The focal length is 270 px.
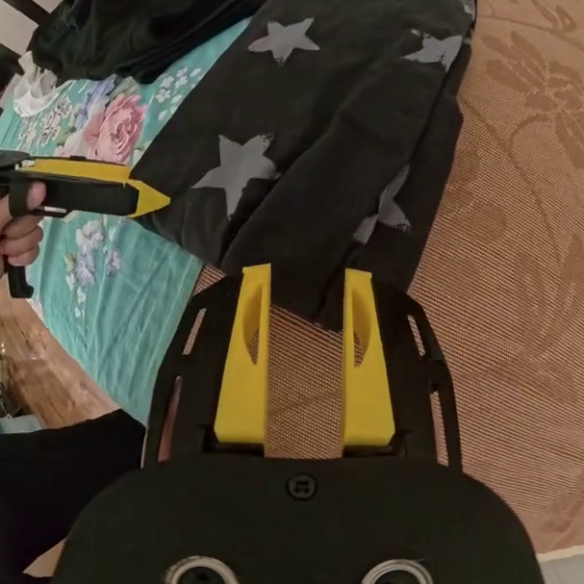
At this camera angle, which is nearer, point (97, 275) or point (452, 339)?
point (452, 339)

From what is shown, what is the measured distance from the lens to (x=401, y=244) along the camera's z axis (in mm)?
199

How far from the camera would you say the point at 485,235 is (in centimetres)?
19.6

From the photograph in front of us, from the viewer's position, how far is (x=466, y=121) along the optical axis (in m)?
0.197

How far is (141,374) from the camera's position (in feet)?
0.871

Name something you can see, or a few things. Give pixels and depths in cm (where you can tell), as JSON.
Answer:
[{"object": "black pants", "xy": [334, 94]}, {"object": "floral sheet", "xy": [113, 257], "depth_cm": 28.1}]

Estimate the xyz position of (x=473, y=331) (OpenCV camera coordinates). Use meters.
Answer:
(0.154, 0.036, 0.198)

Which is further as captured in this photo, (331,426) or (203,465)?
(331,426)

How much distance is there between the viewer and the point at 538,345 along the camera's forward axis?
0.181 m

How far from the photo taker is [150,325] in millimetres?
263

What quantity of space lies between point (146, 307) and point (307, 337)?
17.3cm

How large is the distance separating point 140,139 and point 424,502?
0.406 meters

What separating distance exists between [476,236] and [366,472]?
8.84 inches

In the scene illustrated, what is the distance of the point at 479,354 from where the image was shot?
0.196 metres

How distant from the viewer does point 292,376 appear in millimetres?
227

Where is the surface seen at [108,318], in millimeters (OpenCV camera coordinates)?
(-219, 35, 280)

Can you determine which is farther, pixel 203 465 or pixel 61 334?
pixel 61 334

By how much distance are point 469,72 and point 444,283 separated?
24.1 centimetres
